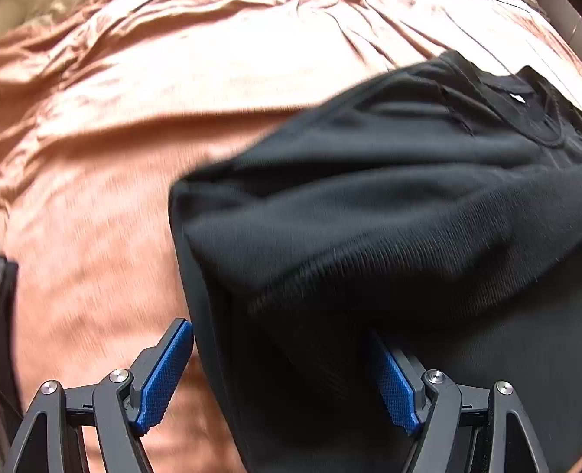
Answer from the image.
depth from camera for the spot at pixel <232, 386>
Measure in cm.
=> 10.5
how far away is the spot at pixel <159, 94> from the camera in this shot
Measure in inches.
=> 7.5
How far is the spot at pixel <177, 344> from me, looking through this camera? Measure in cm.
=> 9.1
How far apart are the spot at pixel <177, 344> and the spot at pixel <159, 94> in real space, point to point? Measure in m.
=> 0.208
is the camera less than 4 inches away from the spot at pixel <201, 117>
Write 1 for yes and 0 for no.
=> 0
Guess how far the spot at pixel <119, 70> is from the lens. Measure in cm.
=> 22.3
